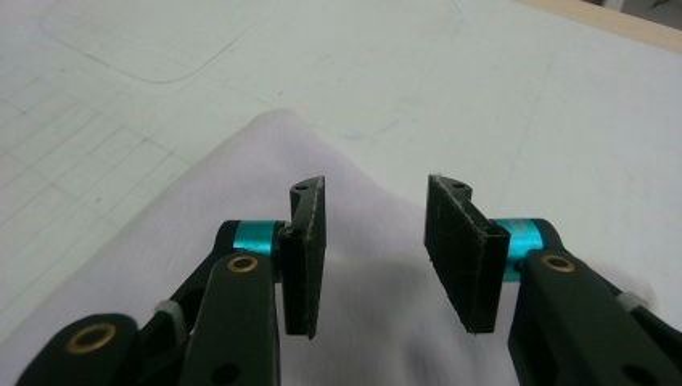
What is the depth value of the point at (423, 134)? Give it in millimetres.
209
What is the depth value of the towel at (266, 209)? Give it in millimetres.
180
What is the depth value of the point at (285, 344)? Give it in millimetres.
147
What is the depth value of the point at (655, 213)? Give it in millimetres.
186
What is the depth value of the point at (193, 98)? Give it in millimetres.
219
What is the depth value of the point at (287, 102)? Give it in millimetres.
219
